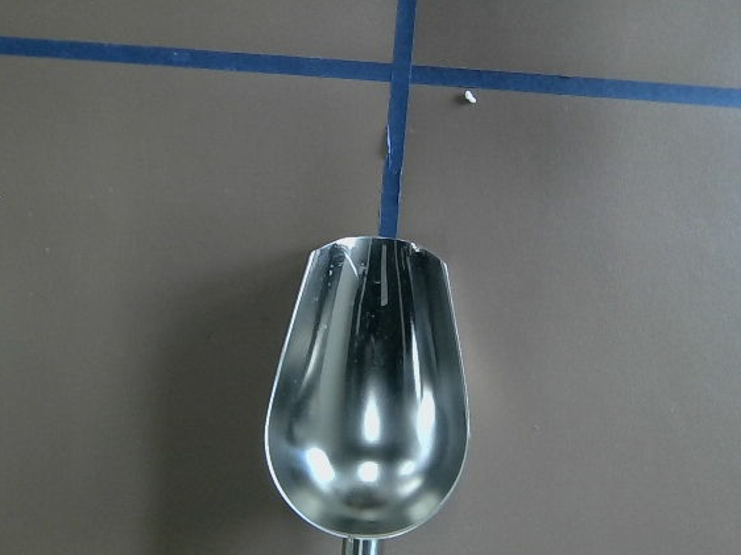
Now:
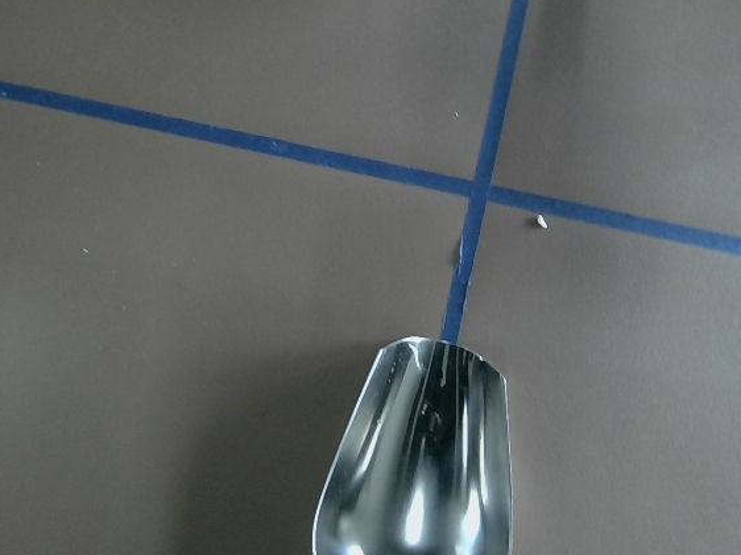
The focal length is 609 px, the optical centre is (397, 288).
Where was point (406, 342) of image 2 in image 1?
[340, 243]
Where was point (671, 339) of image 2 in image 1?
[619, 202]
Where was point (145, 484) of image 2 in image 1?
[101, 422]
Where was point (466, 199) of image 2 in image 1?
[387, 85]
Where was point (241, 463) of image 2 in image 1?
[194, 388]
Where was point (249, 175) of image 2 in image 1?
[155, 91]
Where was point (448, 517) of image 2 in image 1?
[405, 411]
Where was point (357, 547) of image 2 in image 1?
[316, 451]
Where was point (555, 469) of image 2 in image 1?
[513, 352]
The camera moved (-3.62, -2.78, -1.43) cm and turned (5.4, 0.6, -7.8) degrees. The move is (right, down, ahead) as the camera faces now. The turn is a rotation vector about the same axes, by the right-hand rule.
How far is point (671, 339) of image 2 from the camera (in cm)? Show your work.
Same point in image 1: (619, 202)
Lens distortion: small
With the camera's turn undone = (619, 202) rotated by (-5.4, -0.6, 7.8) degrees = (616, 290)
Parallax in x = 616 - 671 = -55 px
Pixels from centre = 616 - 397 = 219 px
Depth = (focal length × move right - pixels from centre × move ahead) / parallax = (609 × (-3.62) - 219 × (-1.43)) / (-55) = (-2204.58 - (-313.17)) / (-55) = -1891.41 / (-55) = 34.4 cm
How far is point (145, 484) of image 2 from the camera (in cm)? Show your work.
Same point in image 1: (101, 422)
Lens distortion: small
With the camera's turn undone = (101, 422) rotated by (-5.4, -0.6, 7.8) degrees = (66, 441)
Parallax in x = 66 - 145 = -79 px
Pixels from centre = 66 - 397 = -331 px
Depth = (focal length × move right - pixels from centre × move ahead) / parallax = (609 × (-3.62) - (-331) × (-1.43)) / (-79) = (-2204.58 - 473.33) / (-79) = -2677.91 / (-79) = 33.9 cm
